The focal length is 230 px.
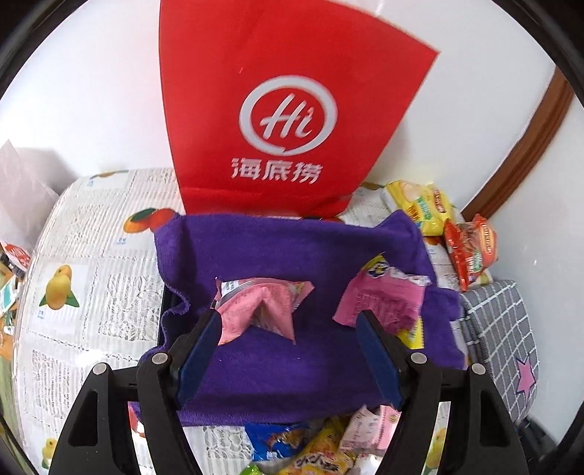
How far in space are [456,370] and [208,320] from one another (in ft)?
0.367

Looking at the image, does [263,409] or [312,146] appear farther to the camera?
[312,146]

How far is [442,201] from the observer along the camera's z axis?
0.369 meters

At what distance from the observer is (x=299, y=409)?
14.9cm

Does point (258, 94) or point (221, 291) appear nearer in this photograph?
point (258, 94)

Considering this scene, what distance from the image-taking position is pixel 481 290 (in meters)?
0.286

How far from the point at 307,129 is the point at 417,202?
239 millimetres

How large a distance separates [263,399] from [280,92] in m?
0.264

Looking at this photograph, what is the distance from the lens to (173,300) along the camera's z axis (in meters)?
0.181

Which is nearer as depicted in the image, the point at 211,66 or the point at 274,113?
the point at 211,66

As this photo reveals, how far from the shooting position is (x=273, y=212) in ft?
0.969

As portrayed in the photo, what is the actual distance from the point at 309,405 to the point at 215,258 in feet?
0.594

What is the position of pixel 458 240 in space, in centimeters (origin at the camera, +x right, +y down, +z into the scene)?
(29.2, -0.1, 31.8)

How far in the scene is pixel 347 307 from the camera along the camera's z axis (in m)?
0.227

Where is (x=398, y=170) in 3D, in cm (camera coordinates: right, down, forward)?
(21.1, -13.6, 40.2)

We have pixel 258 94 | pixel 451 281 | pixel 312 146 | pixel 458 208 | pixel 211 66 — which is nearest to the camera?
pixel 211 66

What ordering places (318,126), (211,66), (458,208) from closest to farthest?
(211,66) → (318,126) → (458,208)

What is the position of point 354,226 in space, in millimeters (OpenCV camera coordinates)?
(79, -14, 283)

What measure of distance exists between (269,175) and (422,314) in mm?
259

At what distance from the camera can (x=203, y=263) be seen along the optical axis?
0.236 metres

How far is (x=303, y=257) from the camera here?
271 mm

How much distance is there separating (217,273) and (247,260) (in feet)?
0.124

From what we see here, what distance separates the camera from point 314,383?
0.187 m
